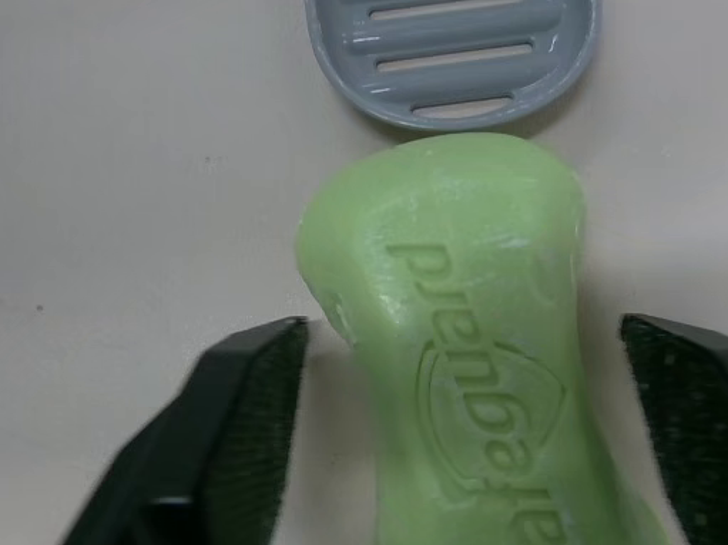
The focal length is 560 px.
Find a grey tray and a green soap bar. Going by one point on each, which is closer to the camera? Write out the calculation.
Grey tray: pixel (519, 12), depth ≈ 11.6 cm
Green soap bar: pixel (436, 249), depth ≈ 8.3 cm
Compare the depths: 8.3 < 11.6
Closer to the camera: green soap bar
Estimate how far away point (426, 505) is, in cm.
8.0
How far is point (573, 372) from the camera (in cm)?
8.4
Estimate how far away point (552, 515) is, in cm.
7.9
